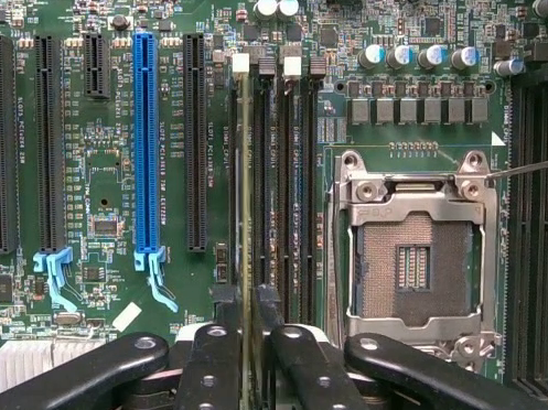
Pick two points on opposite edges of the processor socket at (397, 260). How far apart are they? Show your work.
True size ~ 7.7 cm
Edges: (329, 260), (496, 260)
Apparent size = 496 - 329 = 167 px
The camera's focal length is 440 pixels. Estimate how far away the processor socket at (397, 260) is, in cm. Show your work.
Distance = focal length * true size / apparent size = 440 * 7.7 / 167 = 20.3 cm
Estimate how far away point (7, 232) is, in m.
0.180
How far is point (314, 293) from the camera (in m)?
0.190
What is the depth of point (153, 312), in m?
0.192
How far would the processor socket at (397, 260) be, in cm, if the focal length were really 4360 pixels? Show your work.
Distance = focal length * true size / apparent size = 4360 * 7.7 / 167 = 201.0 cm
